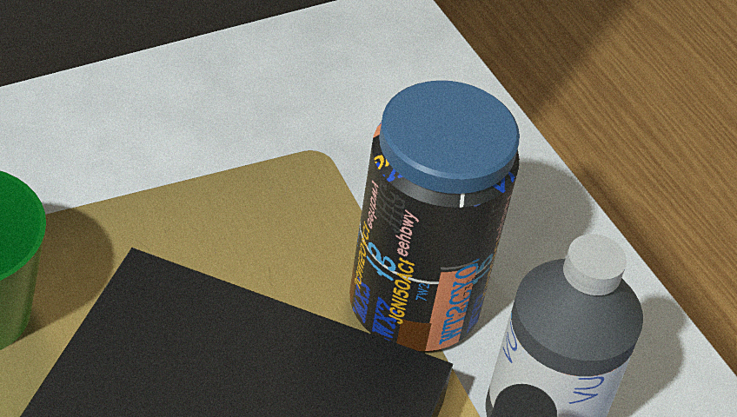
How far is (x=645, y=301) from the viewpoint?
0.892 metres

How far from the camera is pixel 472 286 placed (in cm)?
80.8

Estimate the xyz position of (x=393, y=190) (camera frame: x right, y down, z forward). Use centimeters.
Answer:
(1.3, -0.9, 75.4)

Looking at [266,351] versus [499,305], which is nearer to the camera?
[266,351]

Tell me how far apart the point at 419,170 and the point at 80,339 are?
209mm

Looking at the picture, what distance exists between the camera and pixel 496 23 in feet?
7.065

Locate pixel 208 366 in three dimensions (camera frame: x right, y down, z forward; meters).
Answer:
(-0.087, 0.086, 0.775)

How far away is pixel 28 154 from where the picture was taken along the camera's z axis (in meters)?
0.920

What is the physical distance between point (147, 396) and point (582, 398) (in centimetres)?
23.1

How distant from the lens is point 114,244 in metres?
0.877

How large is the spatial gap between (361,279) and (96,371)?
16.1 centimetres

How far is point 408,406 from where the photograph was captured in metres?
0.771

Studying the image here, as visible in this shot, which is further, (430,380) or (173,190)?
(173,190)

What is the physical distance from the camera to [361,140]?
96.1cm

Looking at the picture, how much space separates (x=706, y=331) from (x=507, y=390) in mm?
1172

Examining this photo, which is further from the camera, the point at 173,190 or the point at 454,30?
the point at 454,30

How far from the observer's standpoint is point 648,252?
1.873 m
